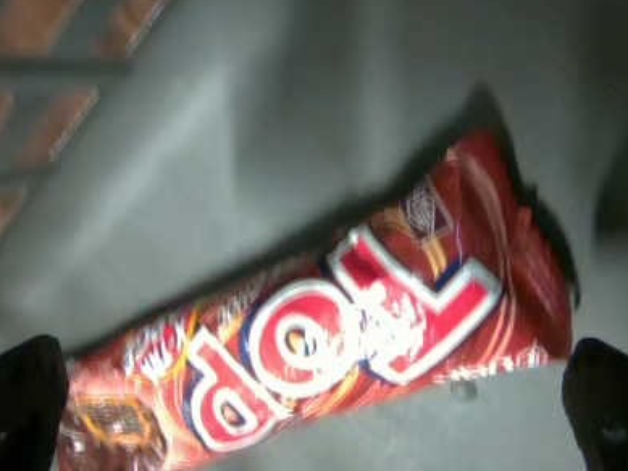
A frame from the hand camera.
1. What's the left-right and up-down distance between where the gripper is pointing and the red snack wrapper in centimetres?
right by 2.5, up by 0.2
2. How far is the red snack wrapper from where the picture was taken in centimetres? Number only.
10.8
